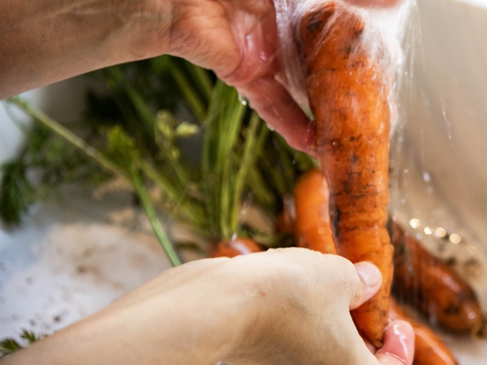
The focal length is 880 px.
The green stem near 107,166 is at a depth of 520 millimetres.
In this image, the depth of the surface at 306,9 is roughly 386 millimetres.
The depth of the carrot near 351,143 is 389 millimetres.
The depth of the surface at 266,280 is 295 millimetres.
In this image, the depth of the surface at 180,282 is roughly 290 millimetres.
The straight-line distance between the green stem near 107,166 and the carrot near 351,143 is 196 millimetres.
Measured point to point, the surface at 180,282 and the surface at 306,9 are 145 millimetres apart.
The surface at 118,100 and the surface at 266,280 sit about 307 millimetres from each other.
